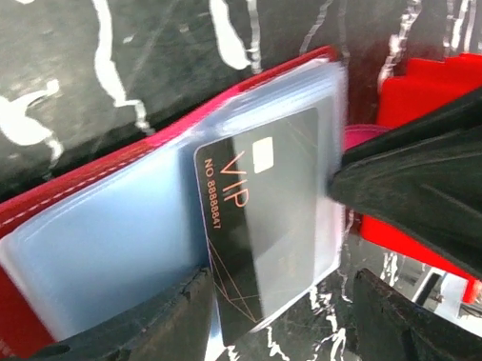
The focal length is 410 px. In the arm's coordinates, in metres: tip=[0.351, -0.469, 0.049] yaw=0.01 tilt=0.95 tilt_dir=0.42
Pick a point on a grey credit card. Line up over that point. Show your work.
Grey credit card: at (257, 166)
Going straight down, the gripper lands at: (256, 261)
Offset right in the image ≈ 0.002 m
Offset up in the image ≈ 0.038 m
Image right, in the arm's axes = (cos(yaw), sin(yaw)) = (cos(0.01), sin(0.01)) = (1.000, 0.010)
Image up, in the arm's axes = (-sin(yaw), cos(yaw)) = (-0.010, 1.000)
Move = offset right · image right + offset up · image up = 0.002 · (1.000, 0.010) + 0.038 · (-0.010, 1.000) = (0.002, 0.038) m
New position = tip + move = (0.351, -0.469) + (0.002, 0.038) = (0.353, -0.431) m
Length of the move = √(0.002² + 0.038²) = 0.038 m
Lined up already (within 0.02 m)? 0.038 ≥ 0.02, so no
